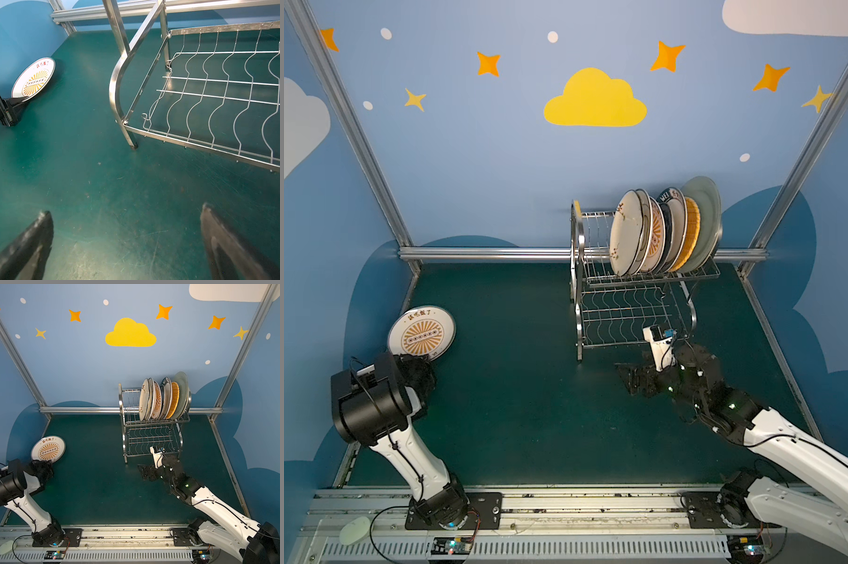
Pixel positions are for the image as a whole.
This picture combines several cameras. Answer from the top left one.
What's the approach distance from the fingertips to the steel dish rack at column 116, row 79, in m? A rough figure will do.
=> 0.17
